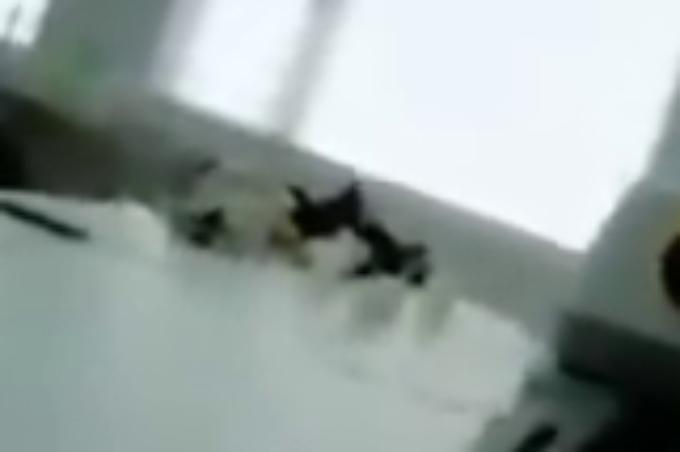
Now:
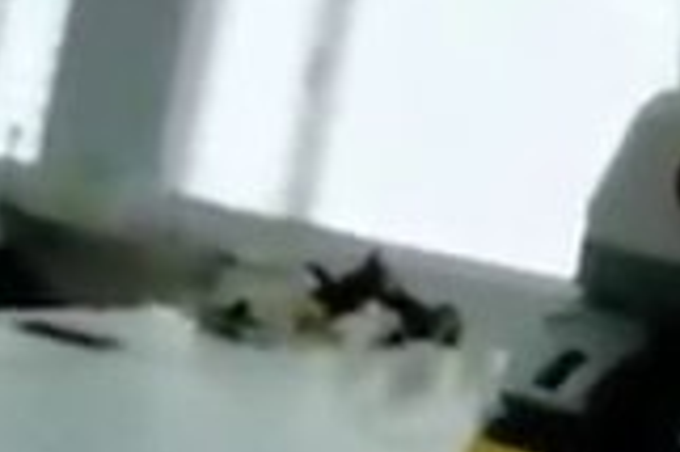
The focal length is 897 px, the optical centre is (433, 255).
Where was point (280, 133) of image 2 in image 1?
[279, 50]
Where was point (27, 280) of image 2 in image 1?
[7, 161]
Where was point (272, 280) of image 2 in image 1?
[250, 193]
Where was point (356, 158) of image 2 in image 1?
[351, 87]
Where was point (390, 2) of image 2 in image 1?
out of view
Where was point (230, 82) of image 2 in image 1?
out of view
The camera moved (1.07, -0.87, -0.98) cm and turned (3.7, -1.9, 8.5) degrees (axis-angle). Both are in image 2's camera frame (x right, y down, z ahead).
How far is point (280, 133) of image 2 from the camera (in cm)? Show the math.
In image 1: (279, 50)
Lens distortion: small
With the camera's turn undone = (279, 50) rotated by (-3.7, 1.9, -8.5) degrees = (287, 133)
Disparity in x = 287 - 280 = 7 px, too small to triangulate
Estimated depth ≈ 290.7 cm
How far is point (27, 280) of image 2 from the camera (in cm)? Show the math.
In image 1: (7, 161)
Lens distortion: too large to triangulate
Estimated depth ≈ 173.6 cm
